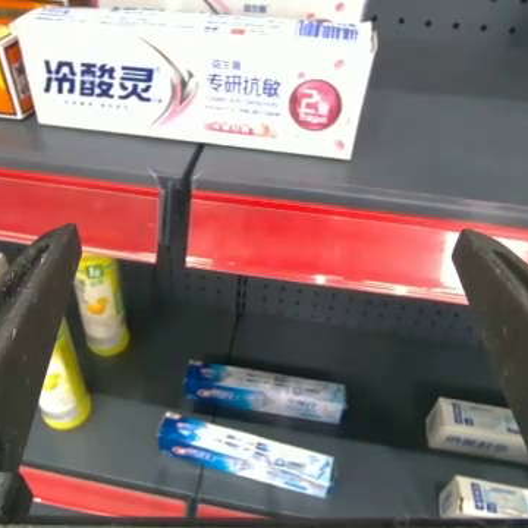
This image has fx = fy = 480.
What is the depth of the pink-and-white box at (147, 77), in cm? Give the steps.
Actual size ≈ 19.7 cm
Edge pixels: (25, 70), (365, 92)
Size in the image = √((365 - 25)² + (92 - 70)²) = 341 px
Distance from the camera = focal length · actual size / size in the image = 480 · 19.7 / 341 = 27.7 cm
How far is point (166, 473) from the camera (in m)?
0.580
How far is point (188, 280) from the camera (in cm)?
76.0
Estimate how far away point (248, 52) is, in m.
0.255
